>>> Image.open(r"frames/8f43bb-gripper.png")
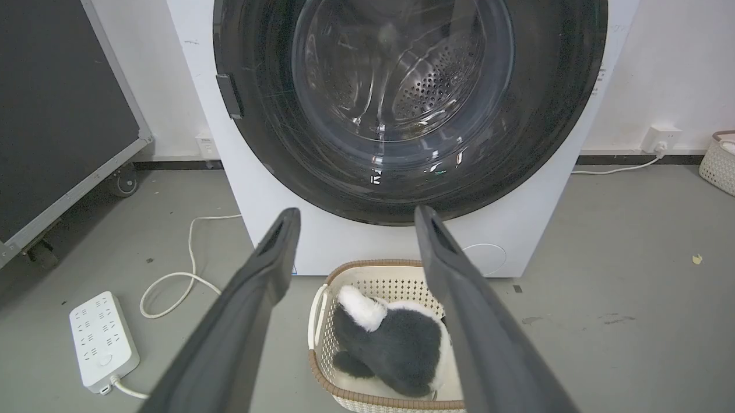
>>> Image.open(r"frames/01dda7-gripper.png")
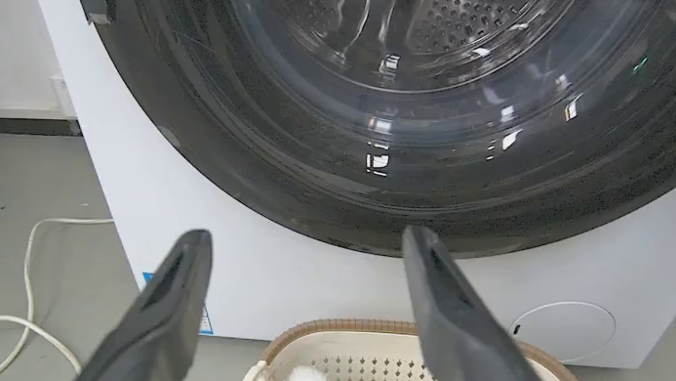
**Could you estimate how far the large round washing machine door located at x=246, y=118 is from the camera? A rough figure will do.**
Approx. 39 centimetres.

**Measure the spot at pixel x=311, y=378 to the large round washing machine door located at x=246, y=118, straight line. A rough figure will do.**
Approx. 24 centimetres.

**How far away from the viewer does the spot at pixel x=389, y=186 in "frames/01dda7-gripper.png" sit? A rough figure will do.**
Approx. 40 centimetres.

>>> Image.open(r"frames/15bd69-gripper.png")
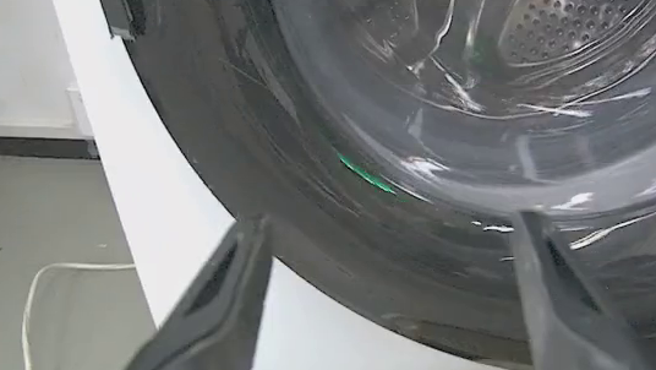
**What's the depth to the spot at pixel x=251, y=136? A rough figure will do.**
Approx. 41 centimetres.

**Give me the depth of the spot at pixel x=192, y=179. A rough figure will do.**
Approx. 47 centimetres.

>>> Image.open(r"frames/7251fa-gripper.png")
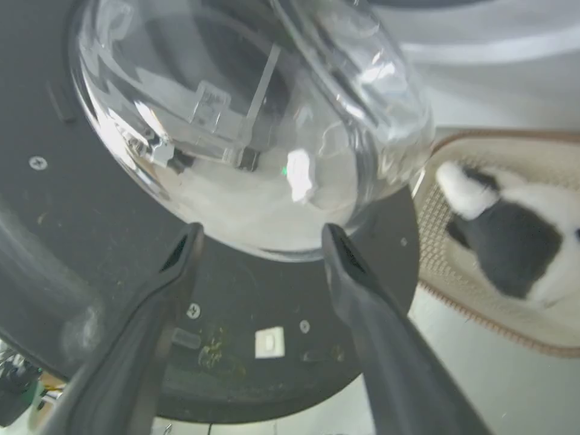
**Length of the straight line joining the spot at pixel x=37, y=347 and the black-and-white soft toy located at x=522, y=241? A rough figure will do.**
Approx. 49 centimetres.

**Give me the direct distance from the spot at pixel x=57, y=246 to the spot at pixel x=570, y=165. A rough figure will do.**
Approx. 55 centimetres.

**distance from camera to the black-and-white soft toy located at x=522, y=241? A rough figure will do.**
Approx. 40 centimetres.

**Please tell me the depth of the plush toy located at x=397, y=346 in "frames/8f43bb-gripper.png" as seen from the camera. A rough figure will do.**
Approx. 47 centimetres.

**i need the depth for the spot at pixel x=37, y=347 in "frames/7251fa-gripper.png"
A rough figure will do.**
Approx. 11 centimetres.

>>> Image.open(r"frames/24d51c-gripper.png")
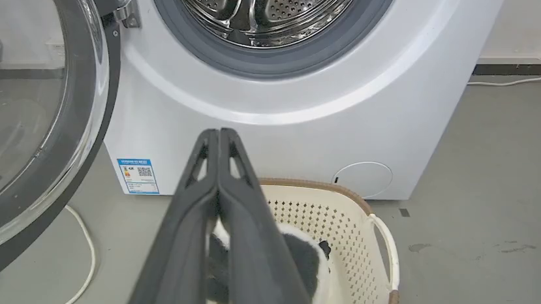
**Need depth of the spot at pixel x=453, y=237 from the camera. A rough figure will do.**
Approx. 69 centimetres.

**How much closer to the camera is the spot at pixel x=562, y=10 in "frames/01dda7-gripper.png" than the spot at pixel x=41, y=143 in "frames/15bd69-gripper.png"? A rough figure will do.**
86 centimetres.

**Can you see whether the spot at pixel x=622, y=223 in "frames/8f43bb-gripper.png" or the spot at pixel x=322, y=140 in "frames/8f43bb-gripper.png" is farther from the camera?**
The spot at pixel x=622, y=223 in "frames/8f43bb-gripper.png".

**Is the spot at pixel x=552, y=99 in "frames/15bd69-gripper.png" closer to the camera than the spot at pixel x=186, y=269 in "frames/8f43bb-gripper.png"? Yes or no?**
Yes.

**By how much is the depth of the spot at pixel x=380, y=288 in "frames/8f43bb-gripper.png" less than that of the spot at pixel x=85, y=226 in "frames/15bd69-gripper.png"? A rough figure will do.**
44 centimetres.

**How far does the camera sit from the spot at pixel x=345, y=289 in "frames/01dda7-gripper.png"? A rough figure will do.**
Approx. 53 centimetres.

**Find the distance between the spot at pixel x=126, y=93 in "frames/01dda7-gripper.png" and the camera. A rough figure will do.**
Approx. 41 centimetres.

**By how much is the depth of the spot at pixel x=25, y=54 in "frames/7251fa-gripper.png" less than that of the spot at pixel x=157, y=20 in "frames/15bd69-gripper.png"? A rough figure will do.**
24 centimetres.

